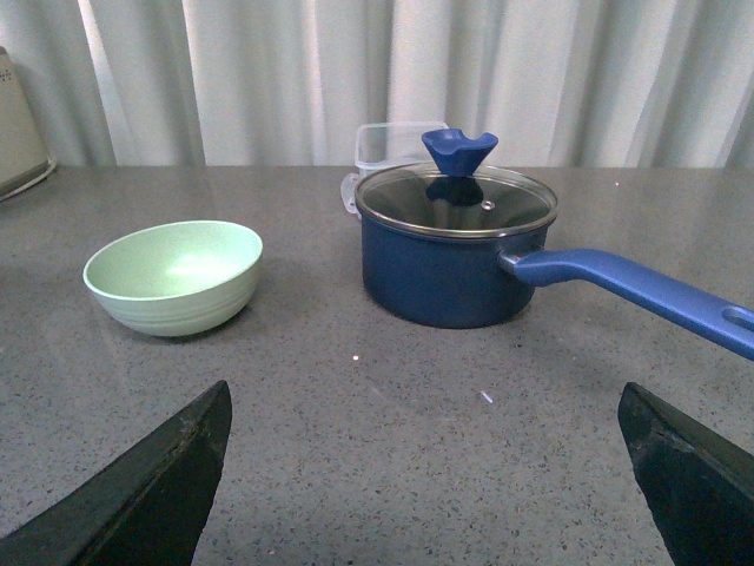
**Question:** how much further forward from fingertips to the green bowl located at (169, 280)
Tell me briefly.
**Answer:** 0.299 m forward.

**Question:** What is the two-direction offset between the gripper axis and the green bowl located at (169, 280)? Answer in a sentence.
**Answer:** You'd move 0.200 m to the left and 0.138 m down.

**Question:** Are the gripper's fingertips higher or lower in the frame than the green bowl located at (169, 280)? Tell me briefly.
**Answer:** In the frame, the gripper's fingertips appear lower than the green bowl located at (169, 280).

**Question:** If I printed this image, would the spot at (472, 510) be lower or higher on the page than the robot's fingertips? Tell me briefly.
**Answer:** In the image, the spot at (472, 510) appears lower than the robot's fingertips.

